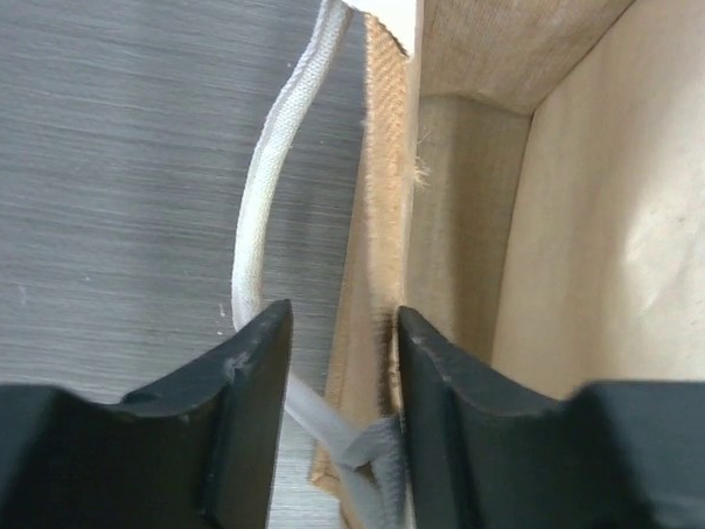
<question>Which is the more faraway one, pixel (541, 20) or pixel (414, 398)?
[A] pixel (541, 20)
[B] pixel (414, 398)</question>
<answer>[A]</answer>
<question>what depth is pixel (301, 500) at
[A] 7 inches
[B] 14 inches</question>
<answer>[B]</answer>
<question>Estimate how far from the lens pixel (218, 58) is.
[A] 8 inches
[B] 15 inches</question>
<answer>[B]</answer>
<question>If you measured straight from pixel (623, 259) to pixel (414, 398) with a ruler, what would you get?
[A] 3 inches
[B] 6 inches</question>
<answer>[B]</answer>
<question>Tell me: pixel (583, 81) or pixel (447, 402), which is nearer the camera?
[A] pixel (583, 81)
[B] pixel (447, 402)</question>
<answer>[B]</answer>
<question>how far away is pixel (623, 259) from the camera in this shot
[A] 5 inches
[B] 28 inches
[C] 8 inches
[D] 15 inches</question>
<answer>[C]</answer>
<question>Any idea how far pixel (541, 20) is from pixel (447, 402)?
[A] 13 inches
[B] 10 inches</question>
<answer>[B]</answer>
